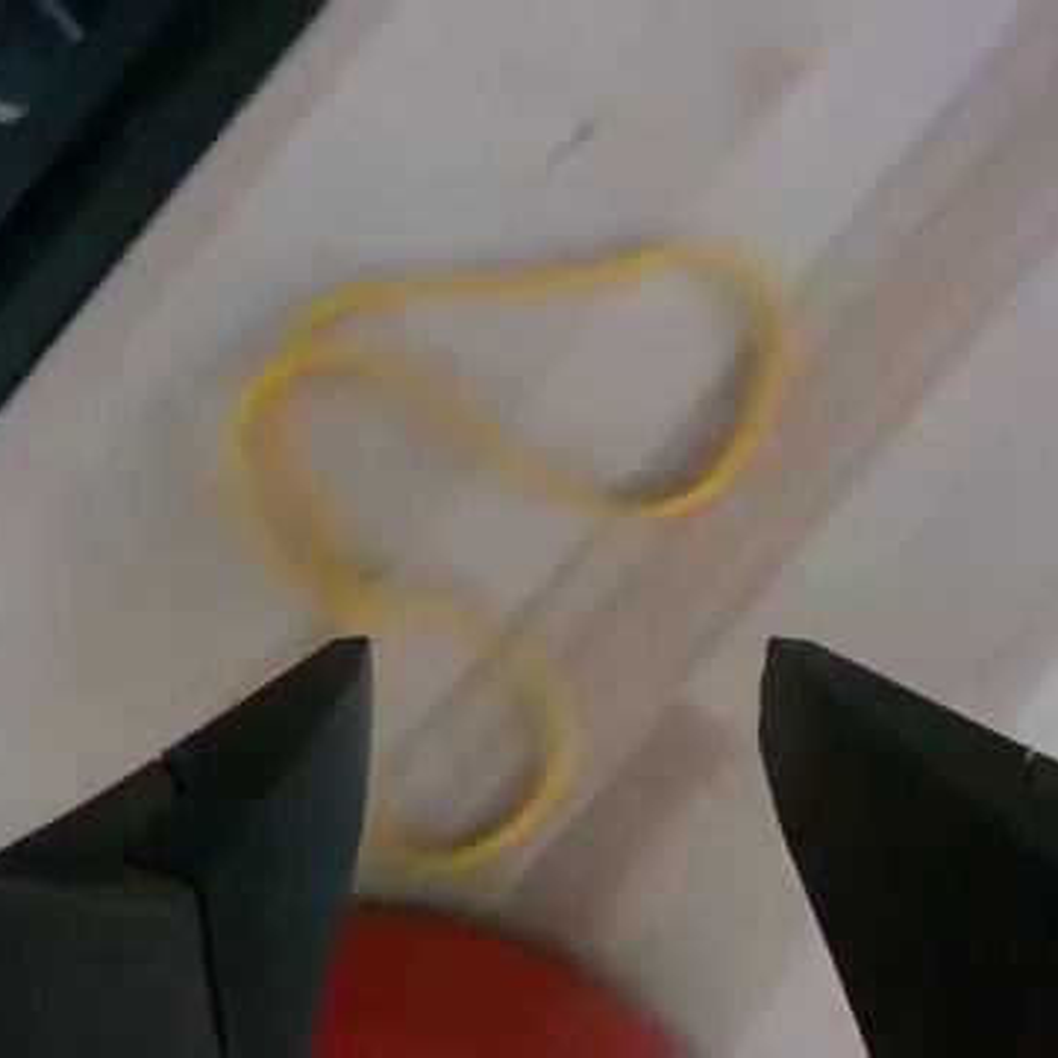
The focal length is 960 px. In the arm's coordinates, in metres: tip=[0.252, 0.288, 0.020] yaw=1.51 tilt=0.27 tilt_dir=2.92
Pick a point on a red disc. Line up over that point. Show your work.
Red disc: pixel (451, 988)
Spot straight below the gripper: (564, 646)
Gap right in the picture ≈ -0.015 m
Gap up in the picture ≈ -0.045 m
Picture right, in the arm's axes = (cos(yaw), sin(yaw)) = (cos(1.51), sin(1.51)) = (0.061, 0.998)
Picture up, in the arm's axes = (-sin(yaw), cos(yaw)) = (-0.998, 0.061)
Move = gap right · picture right + gap up · picture up = -0.015 · (0.061, 0.998) + (-0.045) · (-0.998, 0.061) = (0.044, -0.018) m
New position = tip + move = (0.252, 0.288) + (0.044, -0.018) = (0.296, 0.270) m
Distance to move = √(0.044² + (-0.018)²) = 0.048 m
Lined up before the move (within 0.02 m)? 0.048 ≥ 0.02, so no
